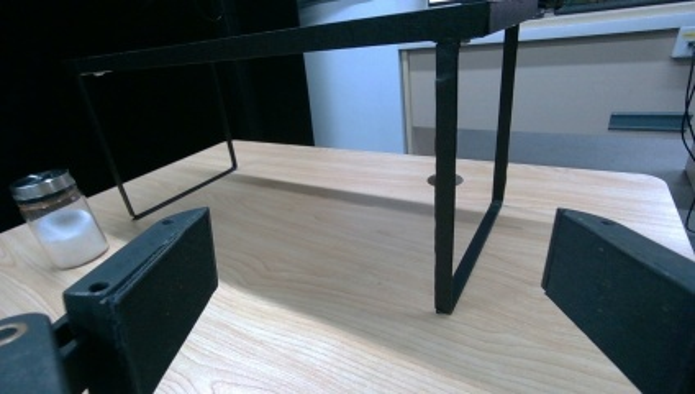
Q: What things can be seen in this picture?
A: Wooden table, black metal-framed stand, glass shaker, gripper fingers
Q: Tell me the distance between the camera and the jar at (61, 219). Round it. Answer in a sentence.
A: The jar at (61, 219) appears at a camera distance of 38 cm.
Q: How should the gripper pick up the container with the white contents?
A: Grip its sides gently, keeping it upright
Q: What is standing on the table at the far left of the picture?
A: A glass shaker with a metal lid
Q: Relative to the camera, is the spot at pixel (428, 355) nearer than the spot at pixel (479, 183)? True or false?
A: true
